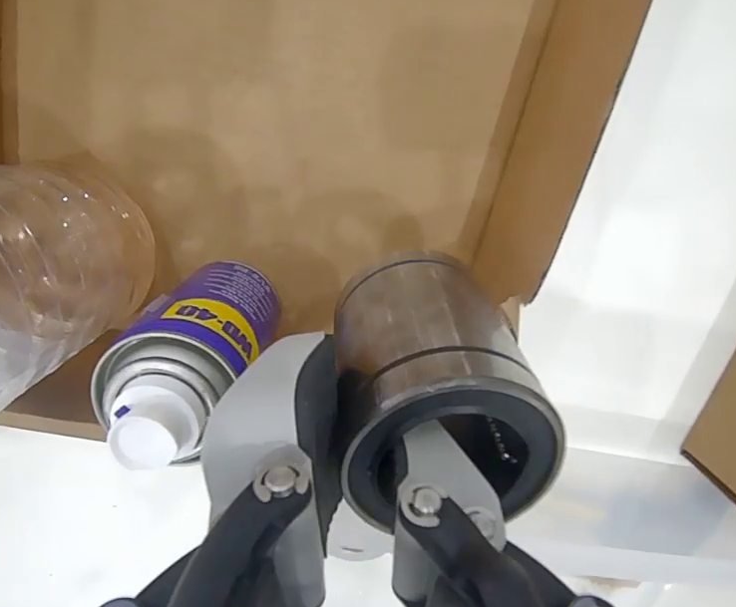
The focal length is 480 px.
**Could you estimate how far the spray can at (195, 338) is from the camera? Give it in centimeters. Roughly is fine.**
14 cm, roughly.

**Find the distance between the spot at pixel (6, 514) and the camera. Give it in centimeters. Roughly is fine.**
About 25 cm from the camera.

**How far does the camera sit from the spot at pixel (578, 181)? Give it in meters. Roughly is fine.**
The spot at pixel (578, 181) sits about 0.15 m away.

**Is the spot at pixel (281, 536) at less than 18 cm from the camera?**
yes

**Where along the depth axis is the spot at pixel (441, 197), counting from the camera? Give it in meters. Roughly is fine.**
About 0.21 m.

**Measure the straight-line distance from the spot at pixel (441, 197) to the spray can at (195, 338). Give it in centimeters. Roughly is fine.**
Straight line: 12 cm.

